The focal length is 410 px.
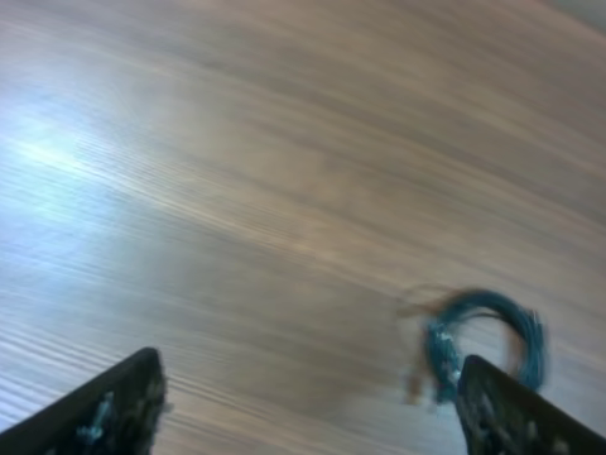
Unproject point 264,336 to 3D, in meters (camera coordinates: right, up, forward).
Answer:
(-0.032, -0.093, 0.349)

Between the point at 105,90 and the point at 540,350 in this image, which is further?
the point at 540,350

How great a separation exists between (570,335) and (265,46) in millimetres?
420

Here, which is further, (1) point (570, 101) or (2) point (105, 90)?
(1) point (570, 101)

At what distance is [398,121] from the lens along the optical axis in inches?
16.01

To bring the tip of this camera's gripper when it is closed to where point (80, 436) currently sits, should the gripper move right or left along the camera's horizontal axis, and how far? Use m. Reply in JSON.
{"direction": "left", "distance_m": 0.039}

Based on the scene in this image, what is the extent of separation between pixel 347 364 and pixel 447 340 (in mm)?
98

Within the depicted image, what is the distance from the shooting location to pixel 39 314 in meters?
0.319

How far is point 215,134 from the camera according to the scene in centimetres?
36.9

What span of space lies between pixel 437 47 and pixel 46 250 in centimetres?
41.8

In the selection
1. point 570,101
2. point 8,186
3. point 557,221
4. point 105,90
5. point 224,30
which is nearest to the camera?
point 8,186

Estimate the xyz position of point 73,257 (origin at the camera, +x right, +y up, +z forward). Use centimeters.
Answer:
(-18.2, -2.4, 33.0)

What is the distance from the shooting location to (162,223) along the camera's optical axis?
0.347 m

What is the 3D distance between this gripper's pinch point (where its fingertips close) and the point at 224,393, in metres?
0.269

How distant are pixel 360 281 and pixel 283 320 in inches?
3.08

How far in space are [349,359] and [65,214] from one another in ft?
0.872

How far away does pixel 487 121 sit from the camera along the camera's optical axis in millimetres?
428

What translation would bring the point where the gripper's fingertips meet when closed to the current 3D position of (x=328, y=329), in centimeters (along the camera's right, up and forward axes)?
(2.1, -5.6, 26.5)

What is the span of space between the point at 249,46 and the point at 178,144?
118mm

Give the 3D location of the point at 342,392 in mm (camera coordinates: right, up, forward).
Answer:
(35, -143, 353)

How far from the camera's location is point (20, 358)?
312 millimetres

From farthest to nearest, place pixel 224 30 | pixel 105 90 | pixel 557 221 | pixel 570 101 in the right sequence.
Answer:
pixel 570 101 → pixel 557 221 → pixel 224 30 → pixel 105 90

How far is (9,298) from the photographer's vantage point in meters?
0.317

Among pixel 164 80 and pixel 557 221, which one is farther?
pixel 557 221

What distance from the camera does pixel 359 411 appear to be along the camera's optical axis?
0.354 m

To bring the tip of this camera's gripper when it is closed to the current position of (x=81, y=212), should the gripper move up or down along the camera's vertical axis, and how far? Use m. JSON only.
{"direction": "up", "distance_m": 0.046}

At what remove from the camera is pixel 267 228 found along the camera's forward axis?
1.194 feet
